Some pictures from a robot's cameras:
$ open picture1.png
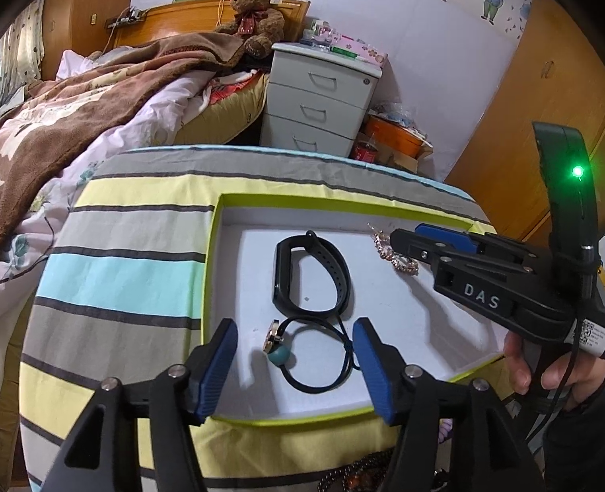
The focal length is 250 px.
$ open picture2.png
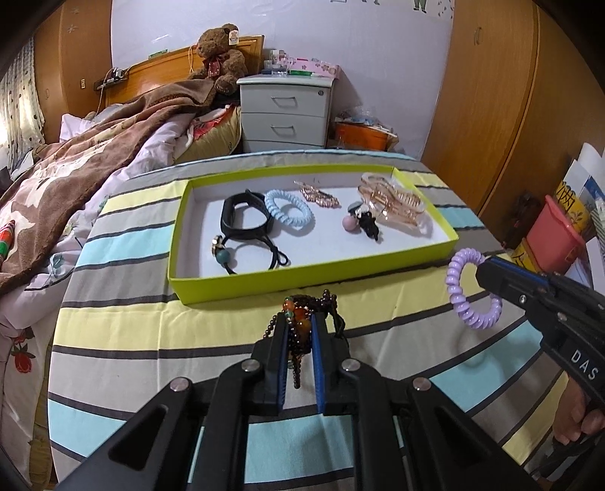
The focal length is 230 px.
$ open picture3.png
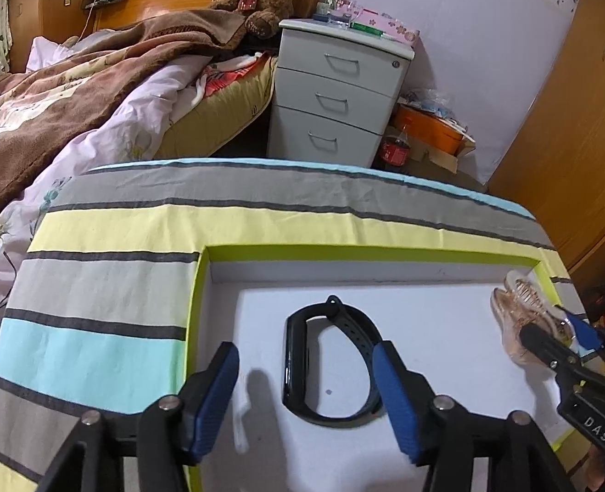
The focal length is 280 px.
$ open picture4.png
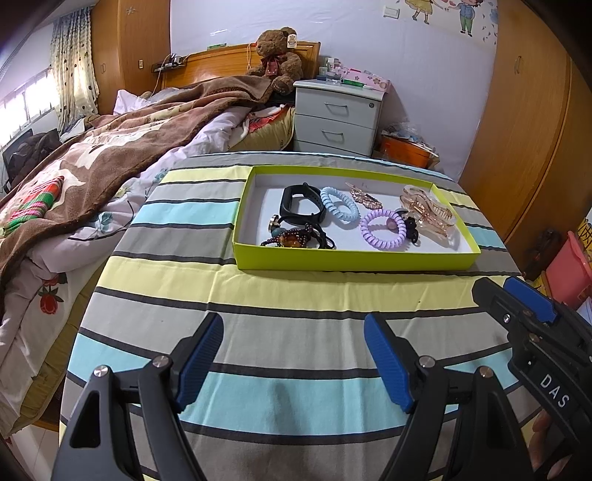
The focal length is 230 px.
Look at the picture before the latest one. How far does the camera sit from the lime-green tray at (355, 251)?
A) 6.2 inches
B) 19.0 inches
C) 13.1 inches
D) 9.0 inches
A)
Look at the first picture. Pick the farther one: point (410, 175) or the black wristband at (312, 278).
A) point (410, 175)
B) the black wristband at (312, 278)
A)
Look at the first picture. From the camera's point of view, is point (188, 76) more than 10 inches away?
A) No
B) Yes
B)
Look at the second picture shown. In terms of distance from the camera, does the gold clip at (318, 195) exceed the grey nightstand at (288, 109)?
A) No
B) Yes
A)
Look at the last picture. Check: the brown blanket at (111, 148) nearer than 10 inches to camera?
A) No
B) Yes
A)
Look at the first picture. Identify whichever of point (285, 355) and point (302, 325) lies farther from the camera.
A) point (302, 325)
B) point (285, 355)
A)
